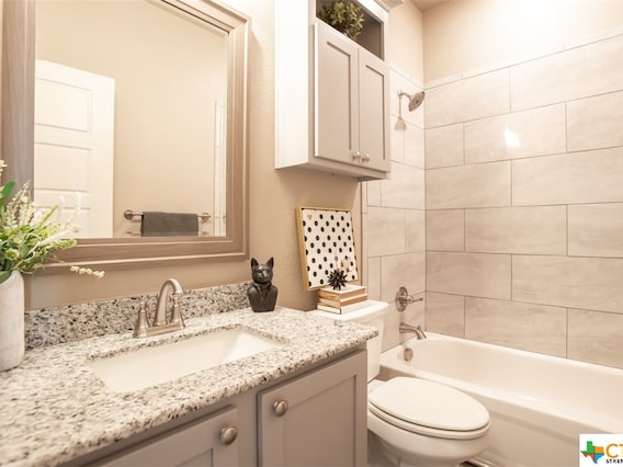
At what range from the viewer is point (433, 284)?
257cm

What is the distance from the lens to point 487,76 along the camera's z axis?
2.31 m

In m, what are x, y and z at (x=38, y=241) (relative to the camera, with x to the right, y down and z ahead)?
(-0.63, 0.02, 0.83)

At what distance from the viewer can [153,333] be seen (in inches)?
42.4

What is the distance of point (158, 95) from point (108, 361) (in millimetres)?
849

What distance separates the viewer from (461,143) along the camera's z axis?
2427 mm

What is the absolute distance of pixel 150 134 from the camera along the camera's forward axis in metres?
1.19

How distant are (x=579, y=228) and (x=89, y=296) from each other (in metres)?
2.41

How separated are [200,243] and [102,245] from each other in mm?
316

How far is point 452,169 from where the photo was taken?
97.3 inches

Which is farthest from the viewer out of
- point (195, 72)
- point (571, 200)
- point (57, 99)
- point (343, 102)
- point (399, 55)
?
point (399, 55)

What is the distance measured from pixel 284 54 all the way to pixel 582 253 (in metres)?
1.97

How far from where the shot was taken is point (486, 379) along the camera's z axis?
2217 mm

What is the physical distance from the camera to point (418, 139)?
255 centimetres

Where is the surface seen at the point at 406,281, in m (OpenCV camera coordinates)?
(0.67, 0.34, 2.42)

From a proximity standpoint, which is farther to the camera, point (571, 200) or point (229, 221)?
point (571, 200)

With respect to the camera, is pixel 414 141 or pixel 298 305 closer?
pixel 298 305

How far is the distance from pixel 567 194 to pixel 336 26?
1632 millimetres

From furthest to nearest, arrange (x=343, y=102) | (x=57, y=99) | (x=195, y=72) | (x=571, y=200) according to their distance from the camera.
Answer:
(x=571, y=200), (x=343, y=102), (x=195, y=72), (x=57, y=99)

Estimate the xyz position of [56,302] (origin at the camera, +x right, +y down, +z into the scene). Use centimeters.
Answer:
(-71, 19, 100)

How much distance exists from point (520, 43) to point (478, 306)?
5.73ft

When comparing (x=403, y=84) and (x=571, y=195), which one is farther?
(x=403, y=84)

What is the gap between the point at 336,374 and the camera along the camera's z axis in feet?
3.24
